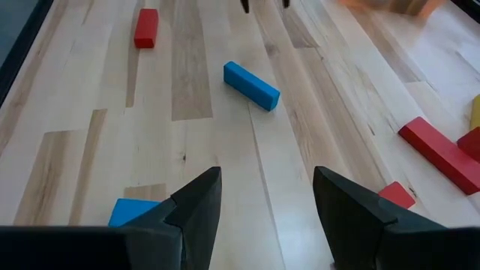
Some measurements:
If you crop this photo from the top edge downward, is the blue block seen at 238,78 the last of the two to be cut away, compared with the red block seen at 452,161?
No.

For someone facing the lens head-on, which arm, right or left, could reach the red block seen at 452,161 without crossing their body?
Left.

Using screen coordinates where y increases downward, is the dy needed to move a cursor from the red block seen at 452,161 to the blue block seen at 238,78 negative or positive?
Negative.

To check whether a tray fits between them, you run a ruler from the blue block seen at 238,78 toward the red block seen at 452,161. Which way in the picture does it point, right or left?
Right.

